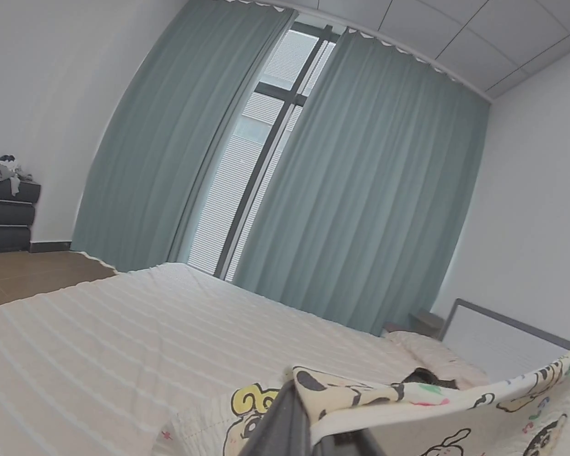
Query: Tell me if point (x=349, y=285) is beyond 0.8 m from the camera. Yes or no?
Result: Yes.
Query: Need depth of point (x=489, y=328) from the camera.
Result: 1.05 m.
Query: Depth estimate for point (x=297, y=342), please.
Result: 0.96 m.
